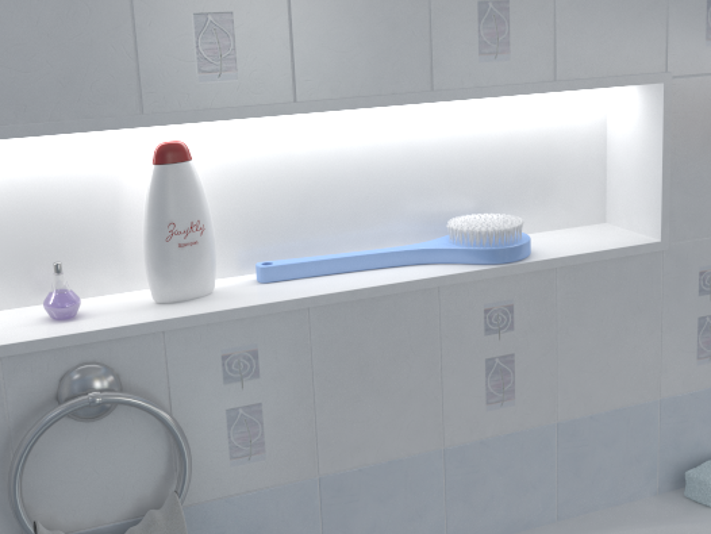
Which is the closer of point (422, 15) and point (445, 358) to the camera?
point (422, 15)

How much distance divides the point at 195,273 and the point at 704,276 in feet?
3.45

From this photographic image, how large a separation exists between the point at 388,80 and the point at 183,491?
778mm

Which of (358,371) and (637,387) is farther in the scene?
(637,387)

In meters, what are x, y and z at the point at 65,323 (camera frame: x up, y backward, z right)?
(-0.09, -2.01, -0.47)

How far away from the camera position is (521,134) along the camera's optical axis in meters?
2.41

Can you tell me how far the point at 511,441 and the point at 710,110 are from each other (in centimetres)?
77

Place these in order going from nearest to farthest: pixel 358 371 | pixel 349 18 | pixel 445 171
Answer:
pixel 349 18 < pixel 358 371 < pixel 445 171

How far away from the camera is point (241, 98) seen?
1983 millimetres

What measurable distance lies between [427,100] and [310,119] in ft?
0.82

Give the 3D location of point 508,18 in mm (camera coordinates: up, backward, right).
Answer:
(445, -2134, 275)

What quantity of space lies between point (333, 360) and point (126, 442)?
38 cm

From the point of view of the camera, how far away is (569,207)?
250cm

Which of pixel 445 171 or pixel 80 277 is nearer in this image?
pixel 80 277

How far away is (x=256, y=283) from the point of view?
2202 mm

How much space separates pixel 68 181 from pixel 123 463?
0.49m

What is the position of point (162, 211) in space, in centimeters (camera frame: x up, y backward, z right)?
(9, -206, -32)

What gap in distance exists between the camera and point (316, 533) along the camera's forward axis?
2214mm

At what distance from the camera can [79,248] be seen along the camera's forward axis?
2.13 meters

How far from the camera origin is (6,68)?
1.84m

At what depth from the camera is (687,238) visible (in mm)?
2394

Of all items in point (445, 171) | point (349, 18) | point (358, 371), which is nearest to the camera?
point (349, 18)

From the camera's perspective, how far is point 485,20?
212 centimetres
